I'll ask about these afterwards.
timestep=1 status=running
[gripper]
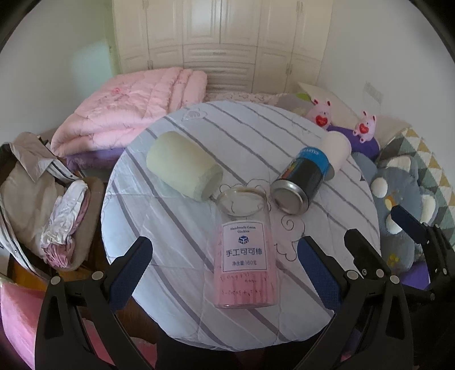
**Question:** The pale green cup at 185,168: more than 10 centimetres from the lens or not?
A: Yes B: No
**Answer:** A

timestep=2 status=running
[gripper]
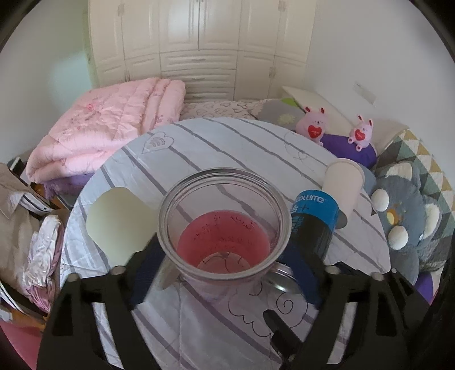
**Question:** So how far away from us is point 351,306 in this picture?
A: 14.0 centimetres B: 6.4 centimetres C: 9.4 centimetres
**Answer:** A

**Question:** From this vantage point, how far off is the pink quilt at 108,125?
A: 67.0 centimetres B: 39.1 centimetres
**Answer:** A

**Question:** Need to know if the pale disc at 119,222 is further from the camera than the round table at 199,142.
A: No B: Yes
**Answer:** A

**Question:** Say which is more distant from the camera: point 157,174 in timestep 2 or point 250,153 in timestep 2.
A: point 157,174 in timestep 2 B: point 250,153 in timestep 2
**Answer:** B

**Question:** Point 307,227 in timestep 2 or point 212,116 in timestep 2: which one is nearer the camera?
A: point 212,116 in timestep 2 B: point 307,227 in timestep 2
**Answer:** B

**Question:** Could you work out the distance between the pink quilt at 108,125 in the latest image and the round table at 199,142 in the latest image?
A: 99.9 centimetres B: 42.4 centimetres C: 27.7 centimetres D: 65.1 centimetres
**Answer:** D

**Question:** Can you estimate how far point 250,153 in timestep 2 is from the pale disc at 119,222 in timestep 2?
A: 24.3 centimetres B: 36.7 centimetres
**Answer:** A

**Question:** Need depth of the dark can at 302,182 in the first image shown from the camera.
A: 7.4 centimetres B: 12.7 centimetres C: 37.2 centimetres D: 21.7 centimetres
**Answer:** D

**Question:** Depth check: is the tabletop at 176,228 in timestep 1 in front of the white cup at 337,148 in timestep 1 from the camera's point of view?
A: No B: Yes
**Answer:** B

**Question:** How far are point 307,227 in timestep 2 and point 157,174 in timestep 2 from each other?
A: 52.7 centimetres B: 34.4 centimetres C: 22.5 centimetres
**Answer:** C

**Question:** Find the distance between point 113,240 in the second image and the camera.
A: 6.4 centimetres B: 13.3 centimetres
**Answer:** B

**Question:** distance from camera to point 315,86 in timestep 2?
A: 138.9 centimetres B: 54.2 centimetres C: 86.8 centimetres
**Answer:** A

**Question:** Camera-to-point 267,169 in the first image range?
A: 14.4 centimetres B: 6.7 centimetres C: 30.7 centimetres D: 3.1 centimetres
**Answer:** C

